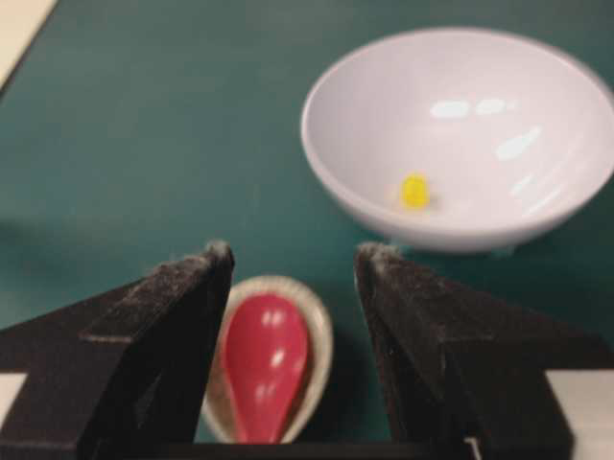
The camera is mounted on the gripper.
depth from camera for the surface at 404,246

35.4 centimeters

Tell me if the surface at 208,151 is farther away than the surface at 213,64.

no

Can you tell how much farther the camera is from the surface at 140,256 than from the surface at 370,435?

8.1 centimeters

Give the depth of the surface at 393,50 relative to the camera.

37.3 centimeters

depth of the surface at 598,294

31.8 centimeters

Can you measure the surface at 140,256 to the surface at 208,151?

9.3 centimeters

